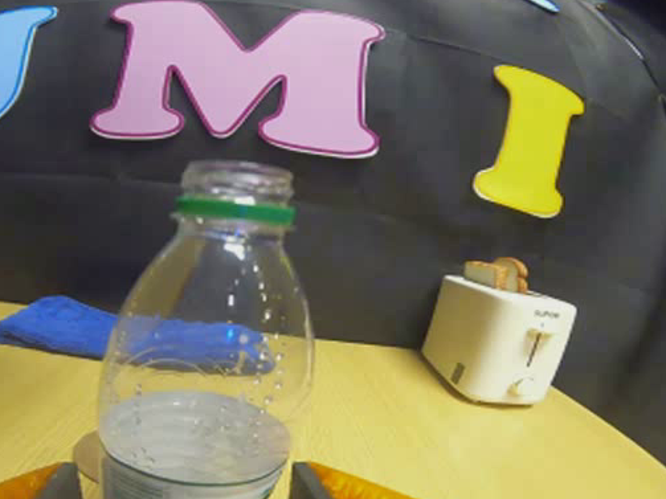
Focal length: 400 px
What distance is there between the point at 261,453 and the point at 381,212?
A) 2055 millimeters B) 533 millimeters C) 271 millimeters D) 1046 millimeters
B

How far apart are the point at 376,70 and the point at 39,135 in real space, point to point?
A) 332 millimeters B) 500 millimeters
B

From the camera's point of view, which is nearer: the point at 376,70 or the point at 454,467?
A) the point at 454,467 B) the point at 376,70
A

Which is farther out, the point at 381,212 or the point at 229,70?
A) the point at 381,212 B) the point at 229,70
A

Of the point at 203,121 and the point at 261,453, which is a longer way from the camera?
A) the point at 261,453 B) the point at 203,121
B

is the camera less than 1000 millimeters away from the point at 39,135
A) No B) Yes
B

